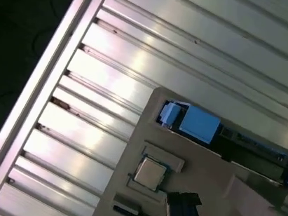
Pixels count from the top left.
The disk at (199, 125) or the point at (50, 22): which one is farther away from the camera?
That's the point at (50, 22).
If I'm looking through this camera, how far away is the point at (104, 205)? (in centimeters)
36.3 centimeters or so.
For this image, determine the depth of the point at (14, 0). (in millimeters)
The depth is 1226 millimeters.
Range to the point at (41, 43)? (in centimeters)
It's roughly 122.6 centimeters from the lens.
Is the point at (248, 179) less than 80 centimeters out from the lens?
yep
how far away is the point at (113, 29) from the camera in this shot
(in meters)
Roughly 0.378 meters.
